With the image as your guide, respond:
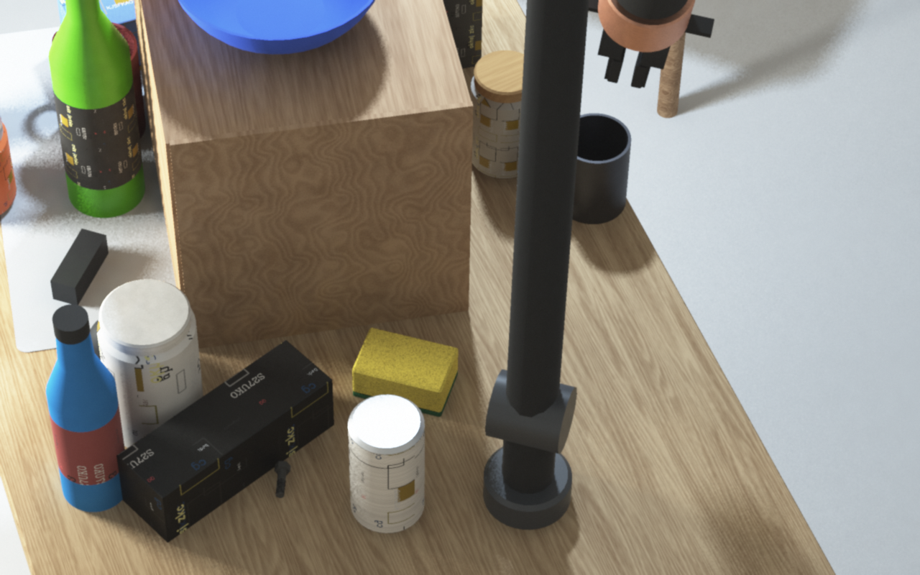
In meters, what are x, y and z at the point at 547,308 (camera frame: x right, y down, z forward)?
(0.071, 0.017, 2.136)

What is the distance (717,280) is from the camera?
10.939 feet

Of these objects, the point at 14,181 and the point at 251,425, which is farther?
the point at 14,181

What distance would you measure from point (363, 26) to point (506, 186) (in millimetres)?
313

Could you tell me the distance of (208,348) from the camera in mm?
2465

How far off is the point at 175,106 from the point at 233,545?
0.39 m

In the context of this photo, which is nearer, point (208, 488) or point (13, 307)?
point (208, 488)

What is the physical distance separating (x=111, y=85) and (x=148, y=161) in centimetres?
18.9

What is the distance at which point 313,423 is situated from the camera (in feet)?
7.80

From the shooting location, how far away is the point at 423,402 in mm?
2404

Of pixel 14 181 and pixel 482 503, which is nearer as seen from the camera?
pixel 482 503

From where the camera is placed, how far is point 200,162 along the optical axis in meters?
2.28

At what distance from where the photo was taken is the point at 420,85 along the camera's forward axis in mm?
2310

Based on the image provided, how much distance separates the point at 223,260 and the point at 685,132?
125.5cm

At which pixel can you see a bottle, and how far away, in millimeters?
(84,416), 2236 millimeters

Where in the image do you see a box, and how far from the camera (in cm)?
[226, 440], 230.8 cm

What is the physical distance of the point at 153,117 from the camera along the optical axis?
2.49 metres

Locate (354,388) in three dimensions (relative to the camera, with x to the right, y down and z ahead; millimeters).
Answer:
(-97, 93, 2419)

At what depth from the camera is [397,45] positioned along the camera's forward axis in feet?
7.69
